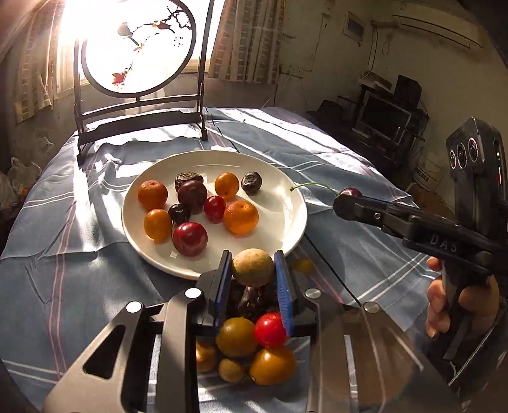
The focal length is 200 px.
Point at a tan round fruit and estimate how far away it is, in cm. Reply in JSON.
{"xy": [253, 266], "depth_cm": 11.0}
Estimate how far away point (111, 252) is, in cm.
19.0
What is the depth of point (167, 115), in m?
0.45
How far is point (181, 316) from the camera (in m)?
0.06
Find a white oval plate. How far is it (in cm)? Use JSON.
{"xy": [283, 210], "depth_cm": 29.0}
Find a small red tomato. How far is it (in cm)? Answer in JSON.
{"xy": [270, 334], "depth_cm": 12.5}
